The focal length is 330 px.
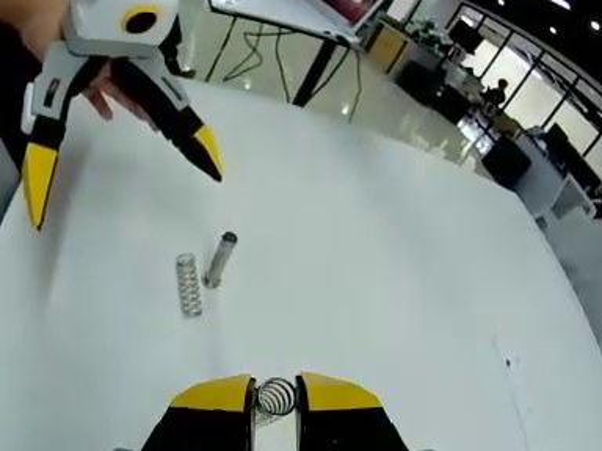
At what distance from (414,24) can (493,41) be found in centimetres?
156.8

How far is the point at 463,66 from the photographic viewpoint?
431.6cm

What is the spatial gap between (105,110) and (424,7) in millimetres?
6117

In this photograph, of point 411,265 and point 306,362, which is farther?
point 411,265

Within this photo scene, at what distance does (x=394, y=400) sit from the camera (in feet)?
0.866

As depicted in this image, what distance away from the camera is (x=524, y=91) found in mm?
4200

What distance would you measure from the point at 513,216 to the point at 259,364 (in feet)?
2.768

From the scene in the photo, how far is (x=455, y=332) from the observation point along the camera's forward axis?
364mm

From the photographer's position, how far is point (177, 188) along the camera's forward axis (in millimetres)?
322

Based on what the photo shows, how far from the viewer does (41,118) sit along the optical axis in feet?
0.494

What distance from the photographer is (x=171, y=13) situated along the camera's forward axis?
0.606 ft

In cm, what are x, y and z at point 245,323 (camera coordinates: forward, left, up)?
(25.6, 4.4, -7.9)

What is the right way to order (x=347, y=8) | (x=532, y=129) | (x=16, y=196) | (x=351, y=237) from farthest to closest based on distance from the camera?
(x=532, y=129), (x=347, y=8), (x=351, y=237), (x=16, y=196)

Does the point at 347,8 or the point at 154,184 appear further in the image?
the point at 347,8

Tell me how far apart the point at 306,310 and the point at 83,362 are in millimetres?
190

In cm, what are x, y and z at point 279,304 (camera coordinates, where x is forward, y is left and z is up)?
(28.3, 1.8, -6.9)

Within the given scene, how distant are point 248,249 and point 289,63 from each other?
9.450 feet

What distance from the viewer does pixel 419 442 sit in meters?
0.241

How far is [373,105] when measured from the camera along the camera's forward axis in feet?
10.811

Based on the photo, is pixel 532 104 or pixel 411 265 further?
pixel 532 104

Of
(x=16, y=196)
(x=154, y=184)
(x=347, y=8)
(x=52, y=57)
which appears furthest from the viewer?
(x=347, y=8)

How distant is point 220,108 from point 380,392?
1.406 ft

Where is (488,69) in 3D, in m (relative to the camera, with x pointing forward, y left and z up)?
(4.582, -3.266, 2.643)
